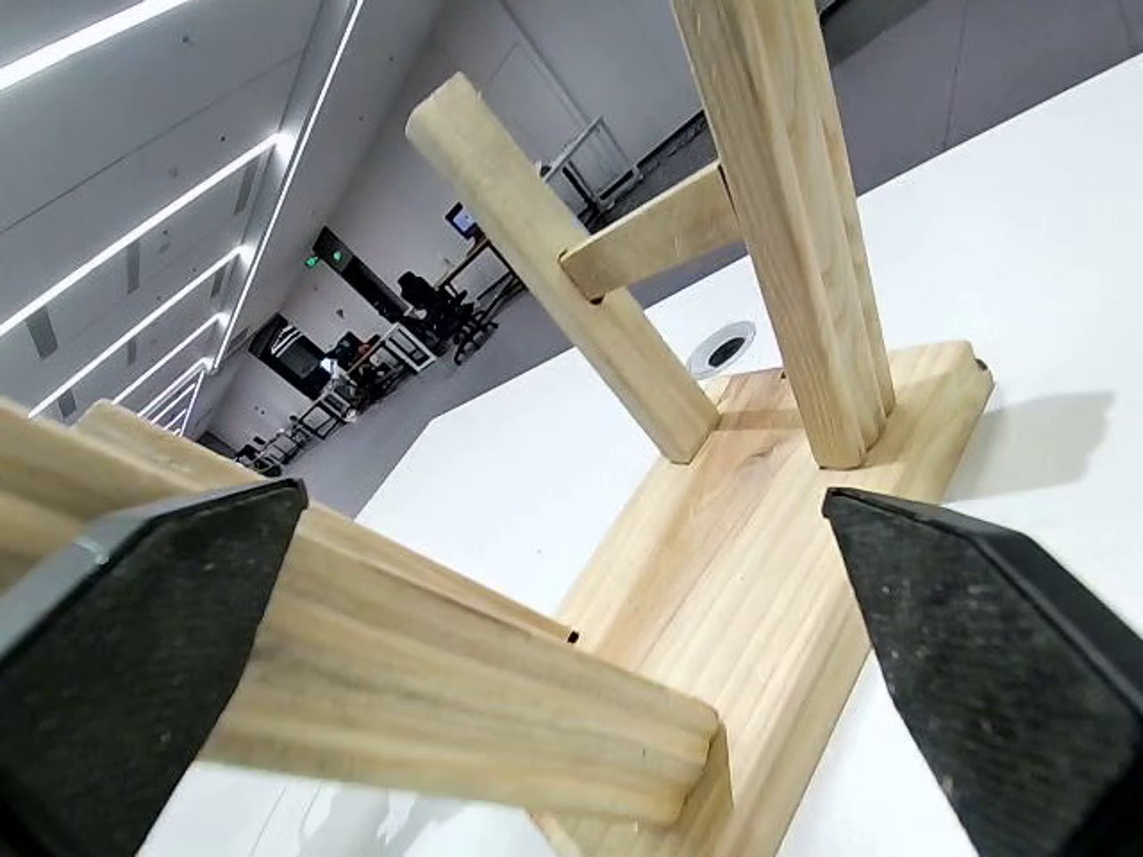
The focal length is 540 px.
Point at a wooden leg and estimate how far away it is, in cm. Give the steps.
Pixel: (454, 129)
Edge pixels: (429, 98), (702, 442)
Span in pixels = sqrt((702 - 429)^2 + (442 - 98)^2) = 439 px
Real span ≈ 20.4 cm
Distance from the camera = focal length * real span / span in pixels = 540 * 20.4 / 439 = 25.1 cm
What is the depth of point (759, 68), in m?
0.14
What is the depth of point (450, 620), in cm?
12.5
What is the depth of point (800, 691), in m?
0.17
